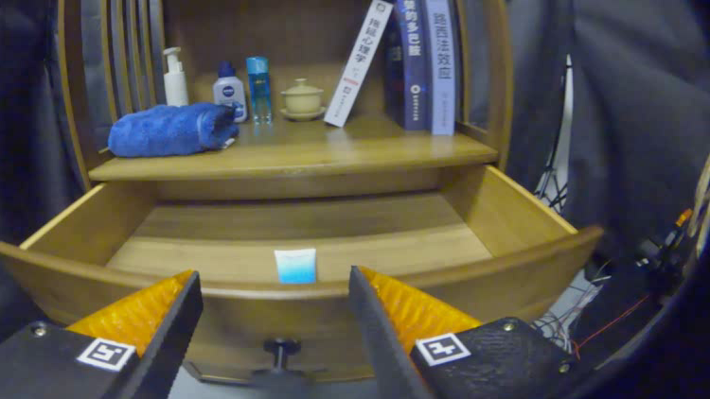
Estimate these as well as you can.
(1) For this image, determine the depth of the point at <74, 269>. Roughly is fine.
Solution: 14 centimetres.
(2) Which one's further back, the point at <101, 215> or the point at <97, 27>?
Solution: The point at <97, 27>.
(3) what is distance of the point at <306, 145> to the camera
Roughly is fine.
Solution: 40 centimetres.
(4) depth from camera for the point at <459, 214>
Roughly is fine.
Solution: 44 centimetres.
